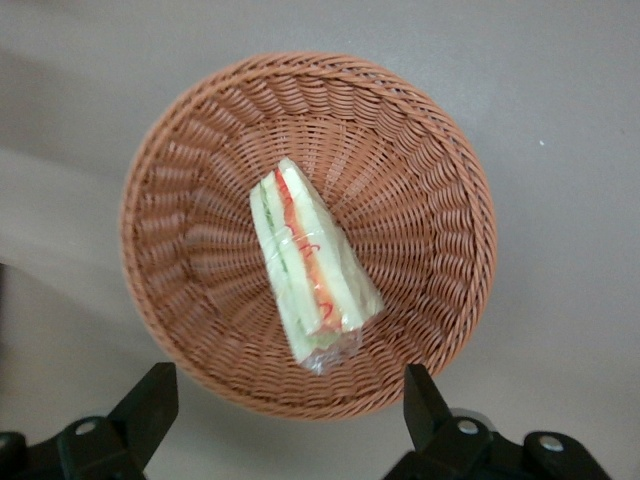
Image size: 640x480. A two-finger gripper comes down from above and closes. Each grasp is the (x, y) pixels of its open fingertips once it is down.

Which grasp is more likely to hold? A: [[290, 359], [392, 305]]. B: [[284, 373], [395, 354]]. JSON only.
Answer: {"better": "A", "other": "slips"}

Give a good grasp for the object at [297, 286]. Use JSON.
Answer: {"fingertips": [[276, 327], [373, 285]]}

